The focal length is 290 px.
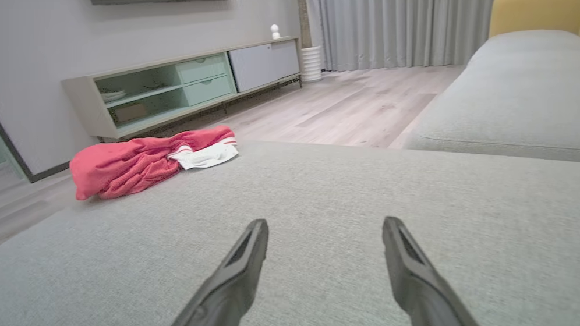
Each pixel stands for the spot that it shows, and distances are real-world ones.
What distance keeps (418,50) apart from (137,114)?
9.900 ft

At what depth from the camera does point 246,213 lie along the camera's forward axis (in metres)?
0.322

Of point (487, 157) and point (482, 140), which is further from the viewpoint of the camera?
point (482, 140)

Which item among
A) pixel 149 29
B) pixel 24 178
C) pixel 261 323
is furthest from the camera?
pixel 149 29

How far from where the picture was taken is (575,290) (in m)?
0.151

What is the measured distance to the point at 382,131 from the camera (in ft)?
5.361

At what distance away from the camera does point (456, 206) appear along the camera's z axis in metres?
0.252

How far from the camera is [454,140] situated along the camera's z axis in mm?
535

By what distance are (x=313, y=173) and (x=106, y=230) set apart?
0.265 m

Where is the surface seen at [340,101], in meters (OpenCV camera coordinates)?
(0.426, -0.505, 2.441)

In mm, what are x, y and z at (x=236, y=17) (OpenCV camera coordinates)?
(-485, -1333, 2907)

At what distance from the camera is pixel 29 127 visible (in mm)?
1831

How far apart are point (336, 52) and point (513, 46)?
2.793 meters

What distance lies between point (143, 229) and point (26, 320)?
0.131m

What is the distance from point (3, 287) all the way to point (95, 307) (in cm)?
16.3

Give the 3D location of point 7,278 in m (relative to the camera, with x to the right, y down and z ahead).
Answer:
(-0.326, 0.132, 0.334)

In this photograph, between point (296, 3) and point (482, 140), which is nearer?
point (482, 140)

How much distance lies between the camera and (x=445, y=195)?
0.901ft

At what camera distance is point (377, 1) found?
3.504m

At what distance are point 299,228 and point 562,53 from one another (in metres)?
1.315

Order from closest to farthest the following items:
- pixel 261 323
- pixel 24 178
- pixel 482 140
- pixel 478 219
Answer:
pixel 261 323 → pixel 478 219 → pixel 482 140 → pixel 24 178

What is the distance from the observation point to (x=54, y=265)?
1.075ft
